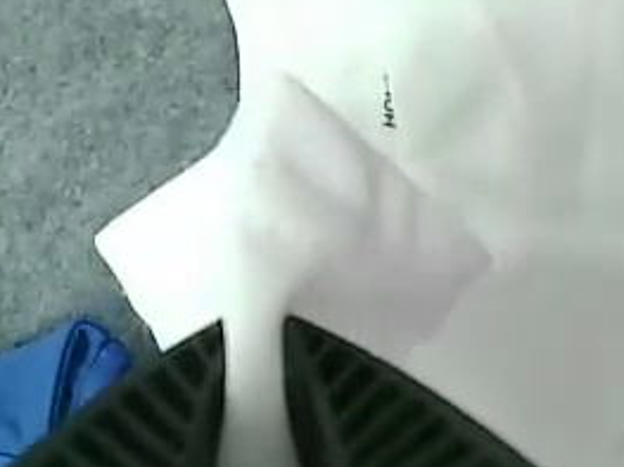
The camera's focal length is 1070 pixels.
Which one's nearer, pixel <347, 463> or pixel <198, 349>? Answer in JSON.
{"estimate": "pixel <347, 463>"}

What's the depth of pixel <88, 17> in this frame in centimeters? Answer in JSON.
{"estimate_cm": 33.6}

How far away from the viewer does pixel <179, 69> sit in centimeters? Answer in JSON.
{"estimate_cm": 31.8}

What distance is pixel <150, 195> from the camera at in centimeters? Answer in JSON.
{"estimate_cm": 30.8}

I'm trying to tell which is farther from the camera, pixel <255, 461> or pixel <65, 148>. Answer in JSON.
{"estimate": "pixel <65, 148>"}

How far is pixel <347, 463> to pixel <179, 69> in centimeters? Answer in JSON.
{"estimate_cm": 22.7}

